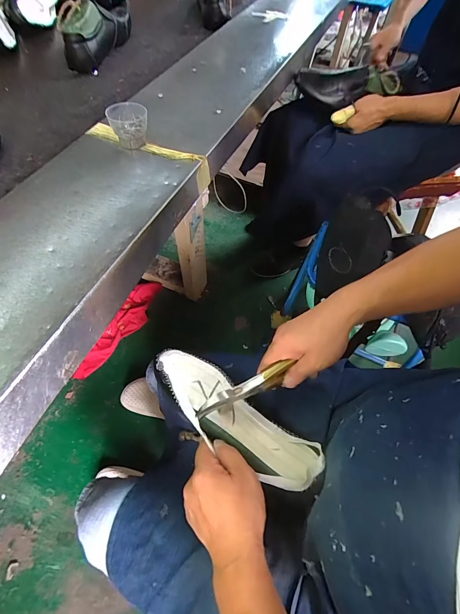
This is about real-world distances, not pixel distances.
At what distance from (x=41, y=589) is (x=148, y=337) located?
707 millimetres

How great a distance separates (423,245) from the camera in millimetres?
364

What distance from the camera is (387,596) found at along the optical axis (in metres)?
0.237

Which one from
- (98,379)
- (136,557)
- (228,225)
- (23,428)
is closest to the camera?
(23,428)

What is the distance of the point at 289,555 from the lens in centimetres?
35.3

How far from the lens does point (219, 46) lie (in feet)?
2.355

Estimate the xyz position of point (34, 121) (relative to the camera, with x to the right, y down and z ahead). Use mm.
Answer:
(-406, -385, 634)

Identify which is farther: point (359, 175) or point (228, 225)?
point (228, 225)

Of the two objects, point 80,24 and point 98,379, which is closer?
point 80,24

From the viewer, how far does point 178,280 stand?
1103mm

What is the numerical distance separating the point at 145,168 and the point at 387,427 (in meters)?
0.494

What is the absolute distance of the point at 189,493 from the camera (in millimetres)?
322

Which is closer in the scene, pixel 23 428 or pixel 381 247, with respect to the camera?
pixel 23 428

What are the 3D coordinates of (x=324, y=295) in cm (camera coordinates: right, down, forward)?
(17.9, -2.1, 57.9)

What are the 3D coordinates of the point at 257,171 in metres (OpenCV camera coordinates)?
(0.124, -0.609, 1.375)

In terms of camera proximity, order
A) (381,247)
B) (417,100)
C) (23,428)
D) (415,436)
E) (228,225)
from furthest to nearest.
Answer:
1. (228,225)
2. (417,100)
3. (381,247)
4. (23,428)
5. (415,436)

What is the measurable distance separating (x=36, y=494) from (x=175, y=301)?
28.05 inches

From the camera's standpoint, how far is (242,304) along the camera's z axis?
48.27 inches

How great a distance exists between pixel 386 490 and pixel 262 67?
82.5 cm

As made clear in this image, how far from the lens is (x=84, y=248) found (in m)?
0.410

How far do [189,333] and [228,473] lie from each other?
0.851m

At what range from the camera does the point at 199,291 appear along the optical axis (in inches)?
45.75

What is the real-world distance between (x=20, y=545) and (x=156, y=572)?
0.718m
